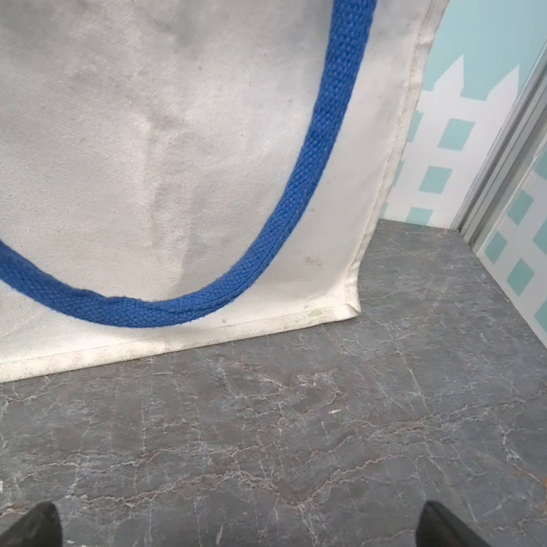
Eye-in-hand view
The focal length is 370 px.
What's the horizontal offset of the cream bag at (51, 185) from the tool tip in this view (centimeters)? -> 8.7 centimeters left, approximately.
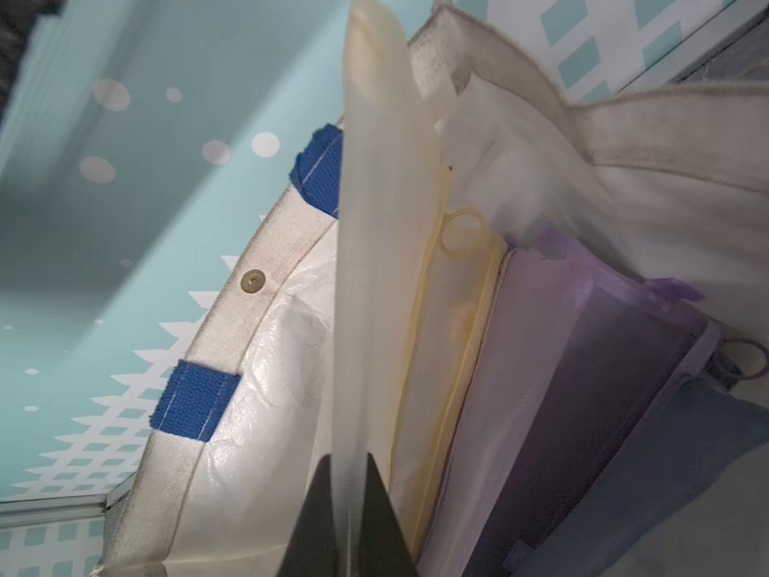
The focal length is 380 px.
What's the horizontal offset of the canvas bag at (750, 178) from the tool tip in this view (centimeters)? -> 9.2 centimeters right, approximately.
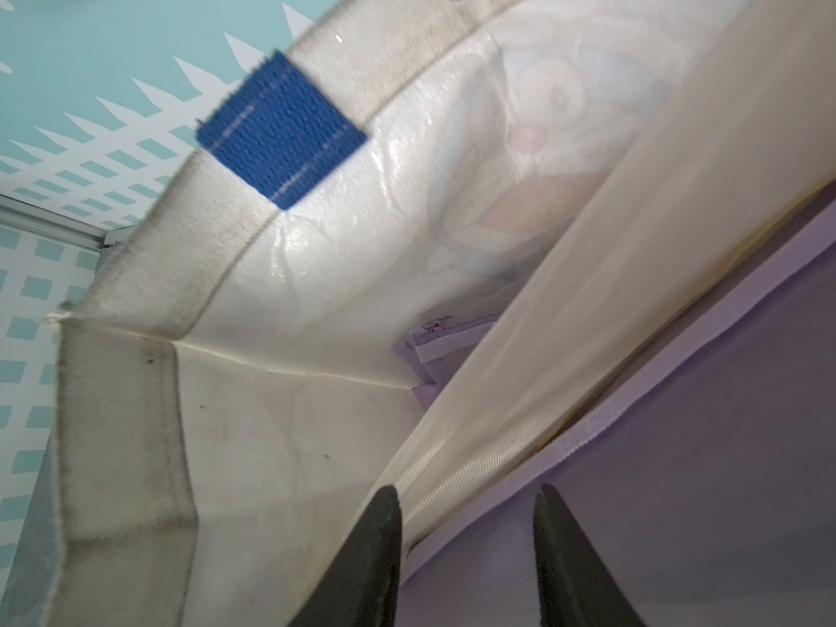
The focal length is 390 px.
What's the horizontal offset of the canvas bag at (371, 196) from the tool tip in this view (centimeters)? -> 3.9 centimeters left, approximately.
